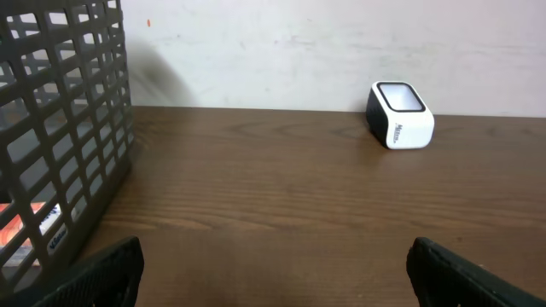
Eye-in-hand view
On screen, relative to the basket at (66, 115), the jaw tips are lower.
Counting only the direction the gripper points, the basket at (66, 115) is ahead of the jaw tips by 14.0 centimeters.
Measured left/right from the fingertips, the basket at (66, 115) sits 16.7 centimeters left.
